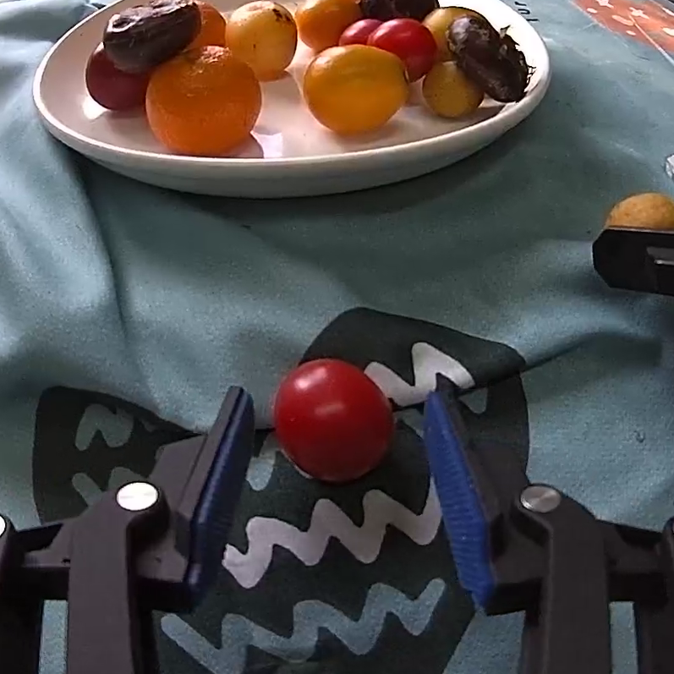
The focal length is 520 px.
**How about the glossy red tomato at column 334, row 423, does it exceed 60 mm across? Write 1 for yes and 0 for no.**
0

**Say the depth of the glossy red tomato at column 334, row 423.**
115 mm

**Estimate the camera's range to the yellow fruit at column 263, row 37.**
226 mm

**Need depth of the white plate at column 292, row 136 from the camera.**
212 mm

